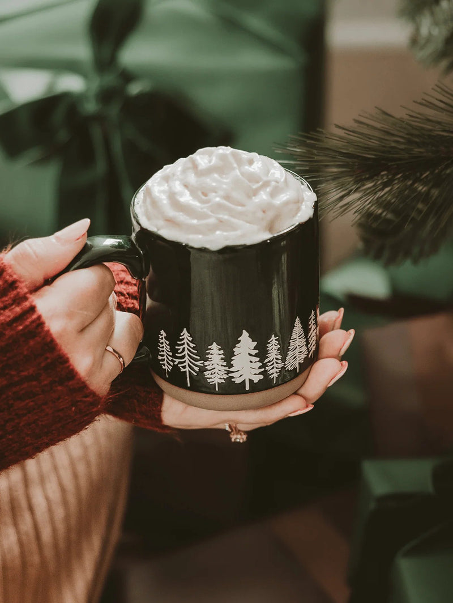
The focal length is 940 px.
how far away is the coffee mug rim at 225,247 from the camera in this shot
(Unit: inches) 17.6
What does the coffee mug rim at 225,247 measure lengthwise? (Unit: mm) 82
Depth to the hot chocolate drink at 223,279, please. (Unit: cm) 45.5
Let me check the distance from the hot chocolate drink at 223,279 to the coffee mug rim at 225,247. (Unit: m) 0.016
